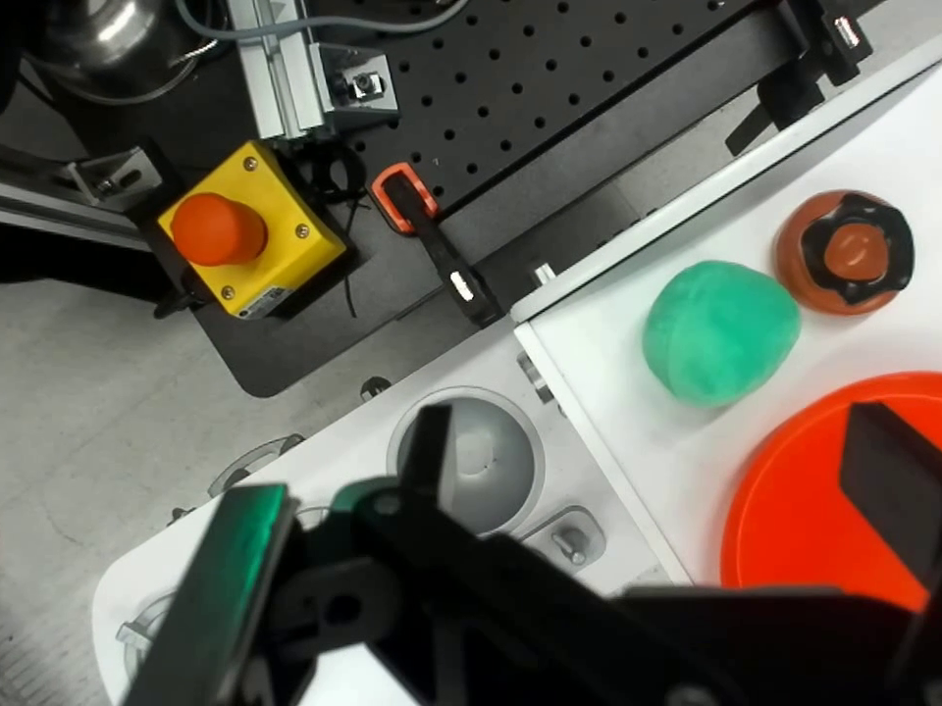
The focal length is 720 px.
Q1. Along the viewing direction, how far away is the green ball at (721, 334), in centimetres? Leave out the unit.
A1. 29.8

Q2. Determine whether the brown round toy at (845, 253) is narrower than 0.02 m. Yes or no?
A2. No.

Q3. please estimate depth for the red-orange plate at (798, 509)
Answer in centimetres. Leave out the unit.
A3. 35.4

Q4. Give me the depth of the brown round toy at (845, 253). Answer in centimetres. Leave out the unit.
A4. 32.9

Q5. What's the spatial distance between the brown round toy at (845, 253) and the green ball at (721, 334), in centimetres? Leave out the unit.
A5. 8.1

